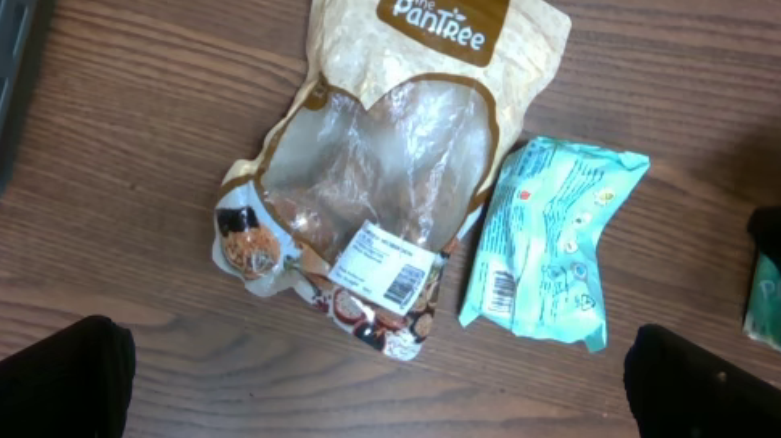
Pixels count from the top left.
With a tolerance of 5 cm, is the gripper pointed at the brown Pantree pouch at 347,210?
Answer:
No
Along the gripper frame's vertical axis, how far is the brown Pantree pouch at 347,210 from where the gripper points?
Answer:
The gripper should go 7.2 cm down.
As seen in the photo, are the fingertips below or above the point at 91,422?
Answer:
In the photo, the fingertips are above the point at 91,422.
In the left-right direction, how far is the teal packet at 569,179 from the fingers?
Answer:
Just about 10.6 cm right.
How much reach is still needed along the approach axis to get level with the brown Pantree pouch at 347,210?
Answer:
It's 16.6 cm.
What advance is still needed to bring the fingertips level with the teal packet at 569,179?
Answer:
That'd be 18.2 cm.
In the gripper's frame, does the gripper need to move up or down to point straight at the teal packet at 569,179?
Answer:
It's down.
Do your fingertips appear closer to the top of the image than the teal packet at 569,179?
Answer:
No.
